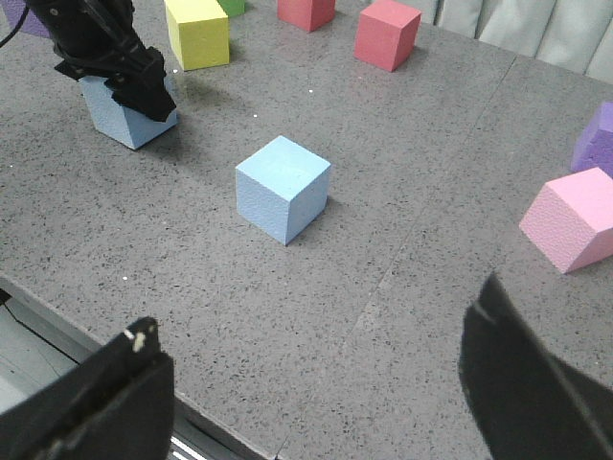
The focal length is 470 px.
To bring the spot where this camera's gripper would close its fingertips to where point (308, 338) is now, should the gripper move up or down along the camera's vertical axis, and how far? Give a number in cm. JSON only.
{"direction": "down", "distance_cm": 6.0}

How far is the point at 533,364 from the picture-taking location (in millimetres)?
86

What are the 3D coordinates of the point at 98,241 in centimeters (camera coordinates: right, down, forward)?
(-17.6, 1.9, 40.6)

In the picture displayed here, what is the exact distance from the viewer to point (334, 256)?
415mm

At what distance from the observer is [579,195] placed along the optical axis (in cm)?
40.4

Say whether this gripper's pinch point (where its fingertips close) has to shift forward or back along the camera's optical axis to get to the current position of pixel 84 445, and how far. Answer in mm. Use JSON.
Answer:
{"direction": "back", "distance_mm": 40}

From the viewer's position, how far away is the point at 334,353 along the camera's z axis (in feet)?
1.166

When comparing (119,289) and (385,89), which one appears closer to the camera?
(119,289)

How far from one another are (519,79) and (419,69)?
5.29 inches

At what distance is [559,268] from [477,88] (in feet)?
0.928

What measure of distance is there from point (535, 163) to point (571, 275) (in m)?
0.149

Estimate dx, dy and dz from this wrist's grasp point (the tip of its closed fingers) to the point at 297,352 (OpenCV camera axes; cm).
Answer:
(-0.8, 6.8, 23.7)

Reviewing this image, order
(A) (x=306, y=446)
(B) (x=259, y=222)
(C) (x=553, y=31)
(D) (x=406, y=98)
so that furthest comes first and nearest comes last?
(C) (x=553, y=31)
(D) (x=406, y=98)
(B) (x=259, y=222)
(A) (x=306, y=446)

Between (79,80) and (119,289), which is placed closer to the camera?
(119,289)

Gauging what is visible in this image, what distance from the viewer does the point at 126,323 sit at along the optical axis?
14.11 inches

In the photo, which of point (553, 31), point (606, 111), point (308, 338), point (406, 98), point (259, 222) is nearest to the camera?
point (308, 338)

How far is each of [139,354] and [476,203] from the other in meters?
0.429

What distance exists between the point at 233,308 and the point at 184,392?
0.237 ft

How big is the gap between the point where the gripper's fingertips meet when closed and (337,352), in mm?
250

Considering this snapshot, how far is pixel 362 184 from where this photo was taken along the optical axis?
1.567 feet

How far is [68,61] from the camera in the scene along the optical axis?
0.420 meters

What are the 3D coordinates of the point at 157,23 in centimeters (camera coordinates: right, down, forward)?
(-20.1, -26.9, 65.4)

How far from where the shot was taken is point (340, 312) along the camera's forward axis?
0.378m

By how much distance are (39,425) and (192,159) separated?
16.88 inches

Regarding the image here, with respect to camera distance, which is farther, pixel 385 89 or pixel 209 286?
pixel 385 89

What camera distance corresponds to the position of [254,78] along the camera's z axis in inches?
23.14

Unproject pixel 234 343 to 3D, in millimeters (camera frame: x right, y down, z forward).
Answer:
(-52, 93, 354)
